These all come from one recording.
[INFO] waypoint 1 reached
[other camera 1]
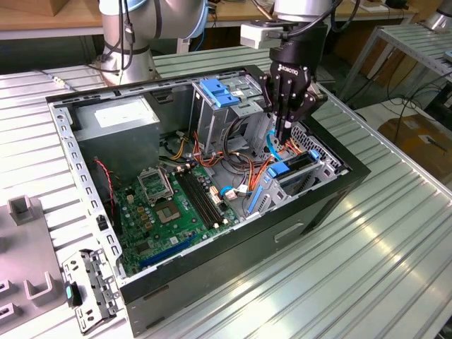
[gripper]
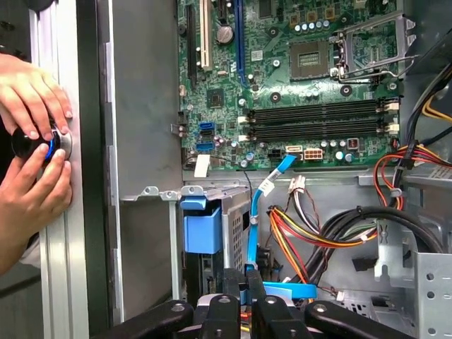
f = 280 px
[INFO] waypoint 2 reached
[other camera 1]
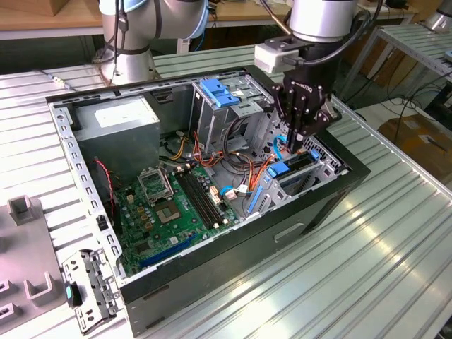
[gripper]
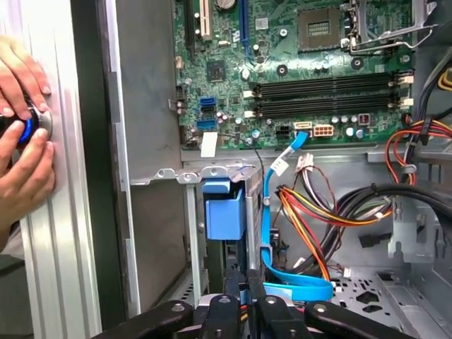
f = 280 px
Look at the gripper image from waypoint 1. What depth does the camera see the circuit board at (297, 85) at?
312 millimeters
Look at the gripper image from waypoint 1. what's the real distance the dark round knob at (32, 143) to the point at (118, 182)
278 millimeters
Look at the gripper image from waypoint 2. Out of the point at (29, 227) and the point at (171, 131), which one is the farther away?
The point at (29, 227)
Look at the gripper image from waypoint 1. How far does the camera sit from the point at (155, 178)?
304 millimeters
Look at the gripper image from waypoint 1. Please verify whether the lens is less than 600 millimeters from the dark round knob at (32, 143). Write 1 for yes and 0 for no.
1
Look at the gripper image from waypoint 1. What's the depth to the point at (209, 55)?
330 millimeters
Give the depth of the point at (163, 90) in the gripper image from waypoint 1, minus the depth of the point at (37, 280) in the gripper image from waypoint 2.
-94 millimeters
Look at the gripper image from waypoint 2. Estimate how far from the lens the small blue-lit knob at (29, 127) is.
361 millimeters
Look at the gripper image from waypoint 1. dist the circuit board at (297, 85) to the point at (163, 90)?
154 millimeters
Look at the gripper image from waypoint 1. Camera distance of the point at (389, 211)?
236 millimeters
